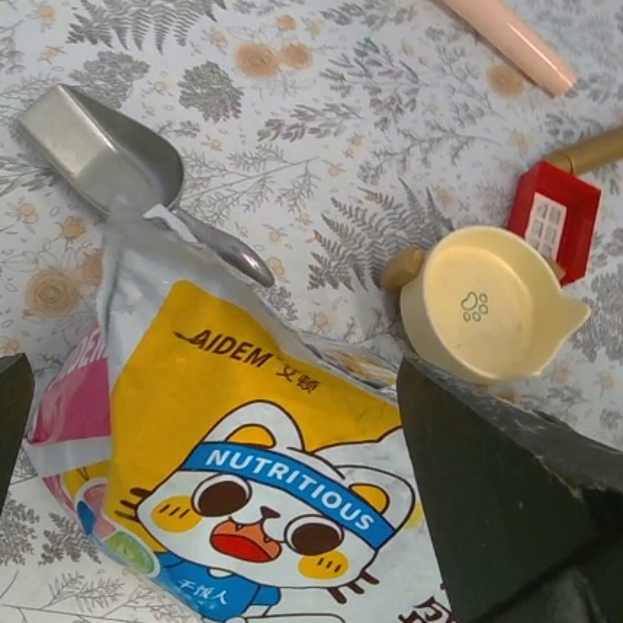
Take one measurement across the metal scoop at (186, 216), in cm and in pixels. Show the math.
Actual size ≈ 23.3 cm
Opposite edges: (35, 103), (273, 281)
Size in pixels = √((273 - 35)² + (281 - 103)²) = 297 px
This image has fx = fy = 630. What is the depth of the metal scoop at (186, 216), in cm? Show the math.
Distance from the camera = focal length × actual size / size in pixels = 630 × 23.3 / 297 = 49.4 cm
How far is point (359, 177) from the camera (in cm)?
56.3
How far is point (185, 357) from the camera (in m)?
0.229
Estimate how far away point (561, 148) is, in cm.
59.2
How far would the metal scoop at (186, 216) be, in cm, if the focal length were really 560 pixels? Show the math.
Distance from the camera = focal length × actual size / size in pixels = 560 × 23.3 / 297 = 43.9 cm
